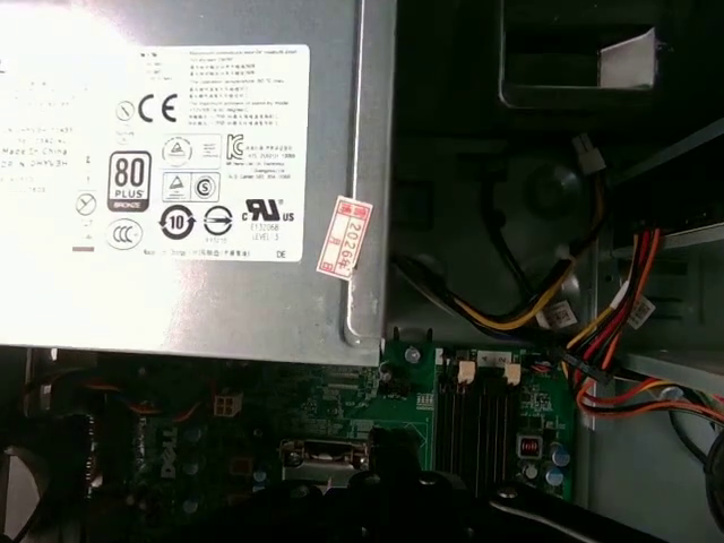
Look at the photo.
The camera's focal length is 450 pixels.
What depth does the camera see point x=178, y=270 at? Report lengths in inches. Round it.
I'd say 3 in.
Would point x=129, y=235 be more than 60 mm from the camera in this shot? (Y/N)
Y
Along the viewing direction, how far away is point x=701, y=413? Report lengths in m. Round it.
That's 0.19 m.
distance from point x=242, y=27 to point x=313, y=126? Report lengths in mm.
Looks like 24 mm.
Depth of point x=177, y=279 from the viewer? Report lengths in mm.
It's 86 mm away.
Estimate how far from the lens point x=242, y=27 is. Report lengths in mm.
86 mm, roughly.
